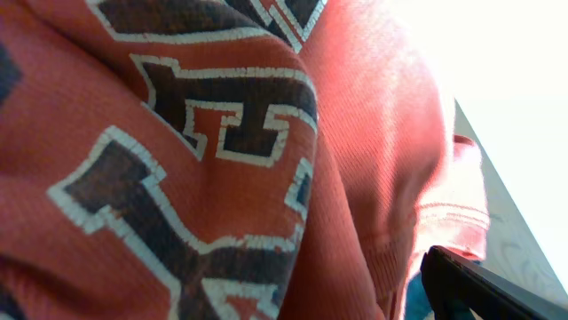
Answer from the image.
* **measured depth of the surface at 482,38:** 32.7 cm.
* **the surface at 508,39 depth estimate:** 31.5 cm.
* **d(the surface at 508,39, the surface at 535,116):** 13.4 cm.
